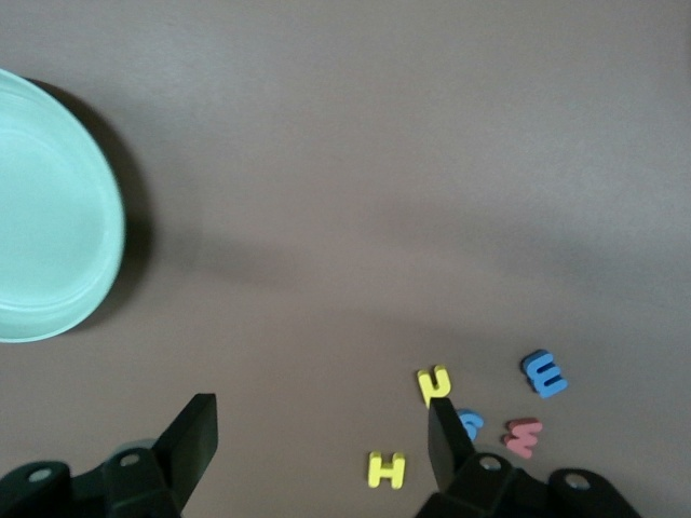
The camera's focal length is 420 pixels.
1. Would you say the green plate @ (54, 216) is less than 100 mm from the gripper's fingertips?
Nope.
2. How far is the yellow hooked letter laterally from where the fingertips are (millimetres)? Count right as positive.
79
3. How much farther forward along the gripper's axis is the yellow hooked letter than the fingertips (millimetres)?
178
